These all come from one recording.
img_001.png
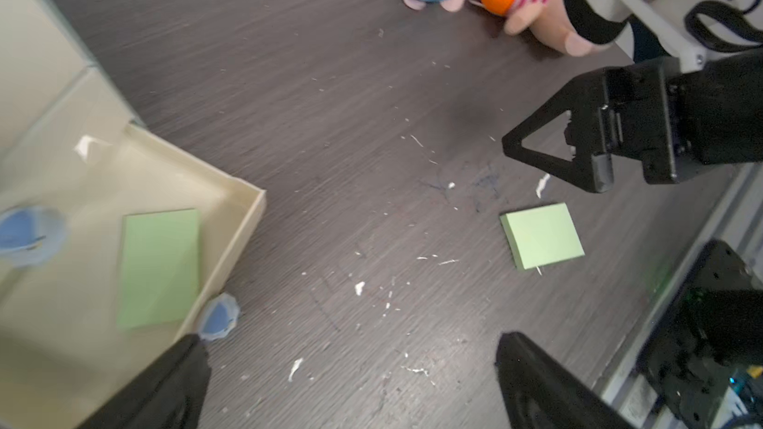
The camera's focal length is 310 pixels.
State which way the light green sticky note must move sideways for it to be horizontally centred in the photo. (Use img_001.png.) right
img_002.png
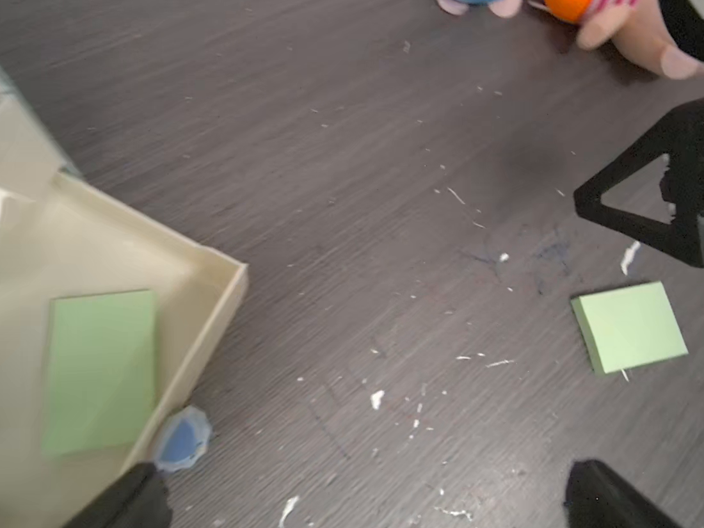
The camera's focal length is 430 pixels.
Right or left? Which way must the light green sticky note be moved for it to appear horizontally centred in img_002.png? right
